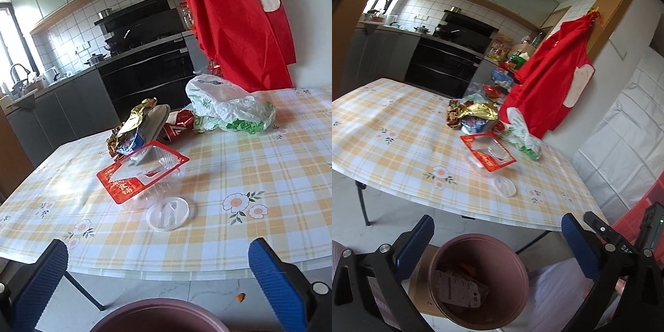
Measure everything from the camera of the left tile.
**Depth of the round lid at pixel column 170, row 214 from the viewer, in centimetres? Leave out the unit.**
34.0

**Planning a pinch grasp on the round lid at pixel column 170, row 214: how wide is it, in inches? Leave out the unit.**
2.8

